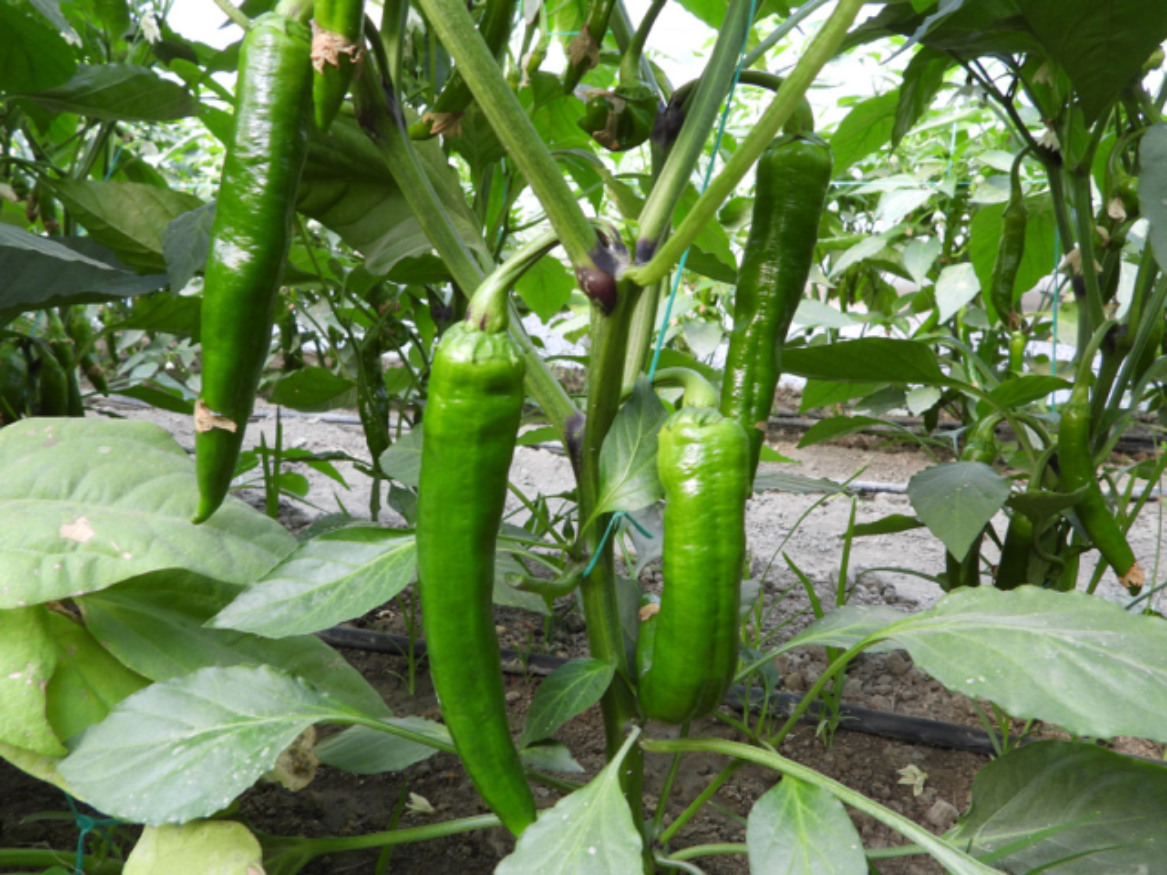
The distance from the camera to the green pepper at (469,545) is 41.1 cm.
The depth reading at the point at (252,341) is 42.1 cm.
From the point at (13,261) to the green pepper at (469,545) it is 30.9 cm.
